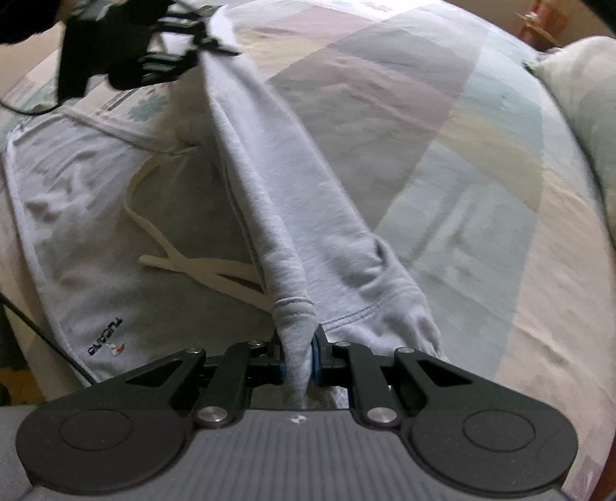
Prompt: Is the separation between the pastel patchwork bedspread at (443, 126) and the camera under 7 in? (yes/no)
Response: no

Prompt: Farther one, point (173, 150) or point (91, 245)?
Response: Point (173, 150) is more distant.

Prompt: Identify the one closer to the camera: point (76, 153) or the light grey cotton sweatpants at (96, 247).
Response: Looks like the light grey cotton sweatpants at (96, 247).

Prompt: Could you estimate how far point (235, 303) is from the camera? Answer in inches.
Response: Close to 9.0 in.

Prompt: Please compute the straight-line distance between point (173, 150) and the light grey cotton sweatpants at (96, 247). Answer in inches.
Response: Looks like 5.6 in.

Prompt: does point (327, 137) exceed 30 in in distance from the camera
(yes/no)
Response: no

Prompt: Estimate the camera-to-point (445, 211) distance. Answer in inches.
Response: Roughly 11.1 in.

